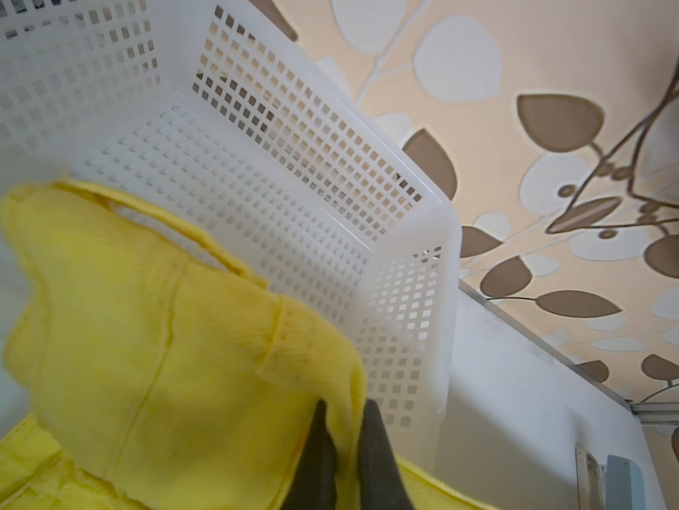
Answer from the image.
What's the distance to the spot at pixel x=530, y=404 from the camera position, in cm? I'd estimate 42.2 centimeters.
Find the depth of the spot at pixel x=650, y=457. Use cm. Somewhere near 55.7 centimeters.
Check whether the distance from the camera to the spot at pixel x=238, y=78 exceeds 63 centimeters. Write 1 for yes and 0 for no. 0
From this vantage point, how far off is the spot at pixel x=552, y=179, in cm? I'd say 30.4 centimeters.
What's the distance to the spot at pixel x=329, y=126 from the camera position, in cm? It's about 28.9 centimeters away.
